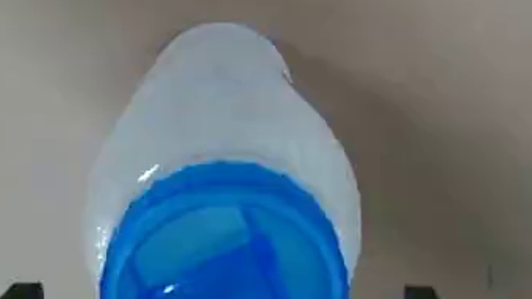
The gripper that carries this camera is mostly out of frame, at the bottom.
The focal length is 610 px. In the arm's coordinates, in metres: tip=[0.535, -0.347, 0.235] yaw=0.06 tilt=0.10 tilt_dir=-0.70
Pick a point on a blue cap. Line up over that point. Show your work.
Blue cap: at (222, 284)
Where the gripper would land: (227, 294)
Gap right in the image: about 0.000 m
Gap up in the image: about 0.011 m
Image right, in the arm's axes = (cos(yaw), sin(yaw)) = (cos(0.06), sin(0.06)) = (0.998, 0.060)
Image up, in the arm's axes = (-sin(yaw), cos(yaw)) = (-0.060, 0.998)
Move = gap right * image right + gap up * image up = 0.000 * (0.998, 0.060) + 0.011 * (-0.060, 0.998) = (-0.001, 0.011) m
Goal = tip + move = (0.535, -0.347) + (-0.001, 0.011) = (0.534, -0.336) m
Distance to move = sqrt((-0.001)^2 + 0.011^2) = 0.011 m
Lined up already (within 0.02 m)? 0.011 < 0.02, so yes
